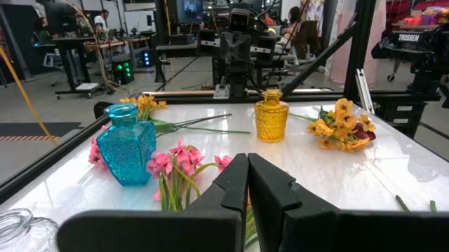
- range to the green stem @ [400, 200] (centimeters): 32
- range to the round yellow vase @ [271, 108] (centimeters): 46
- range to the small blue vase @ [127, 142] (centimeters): 32
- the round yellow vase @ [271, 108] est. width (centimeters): 6
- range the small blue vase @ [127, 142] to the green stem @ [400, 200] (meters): 0.39
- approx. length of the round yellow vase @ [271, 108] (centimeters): 11
